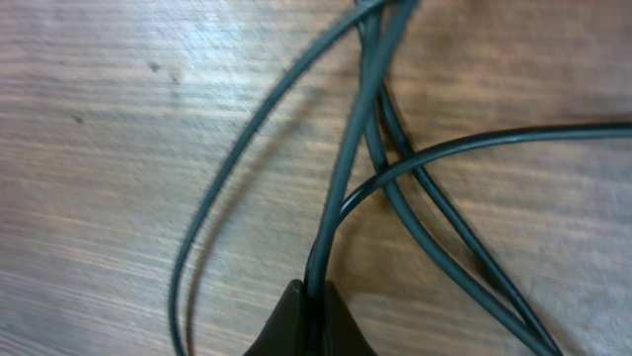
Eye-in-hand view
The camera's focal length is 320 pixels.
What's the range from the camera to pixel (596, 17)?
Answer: 6.9 cm
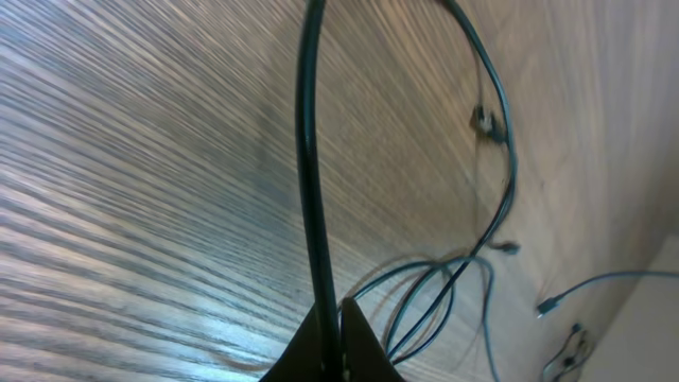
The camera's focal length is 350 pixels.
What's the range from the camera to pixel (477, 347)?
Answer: 34.9 cm
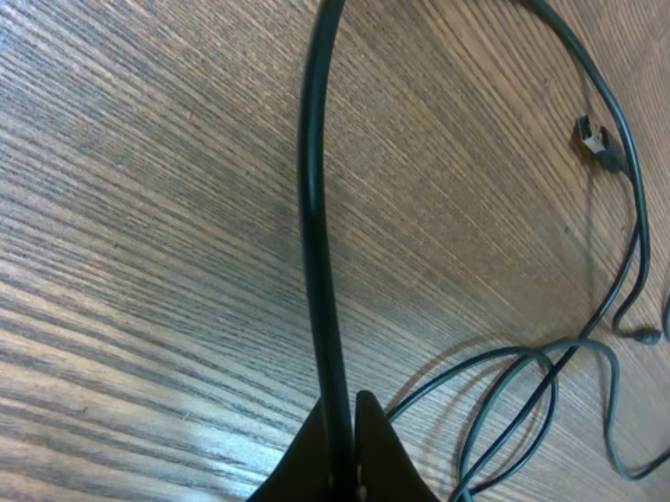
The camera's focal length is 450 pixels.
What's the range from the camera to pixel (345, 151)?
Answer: 13.7 cm
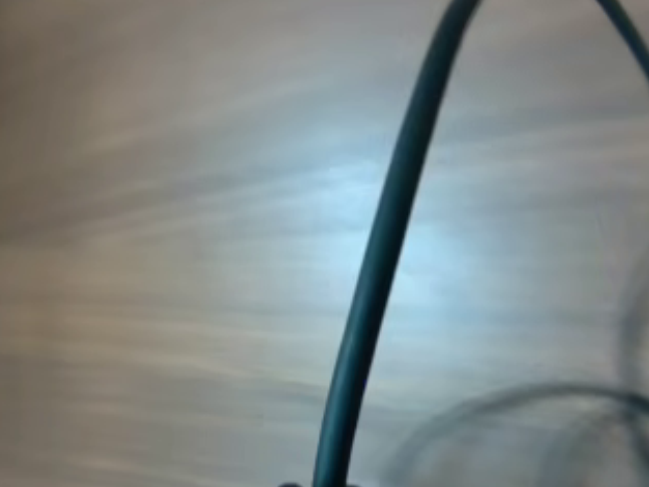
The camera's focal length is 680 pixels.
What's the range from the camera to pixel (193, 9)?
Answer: 52.3 cm
